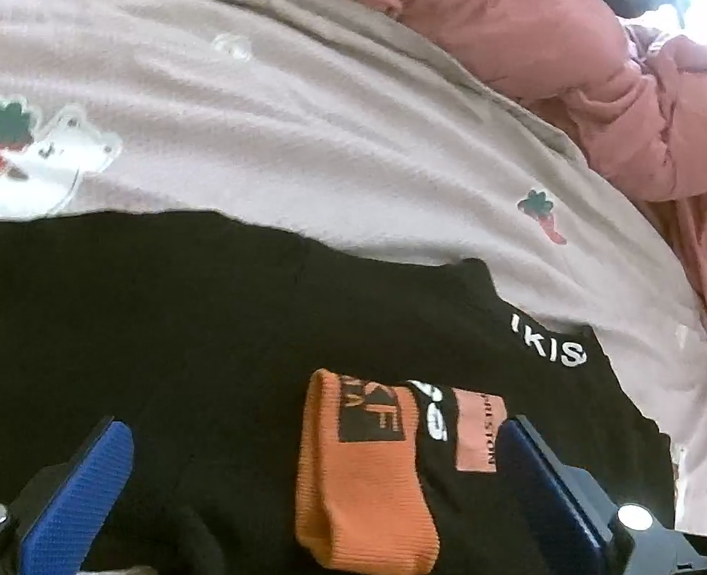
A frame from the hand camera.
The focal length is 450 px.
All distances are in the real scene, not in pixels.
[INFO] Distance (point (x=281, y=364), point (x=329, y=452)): 4 cm
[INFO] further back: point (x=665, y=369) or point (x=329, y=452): point (x=665, y=369)
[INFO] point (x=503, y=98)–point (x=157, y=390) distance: 43 cm
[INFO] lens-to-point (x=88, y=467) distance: 8 cm
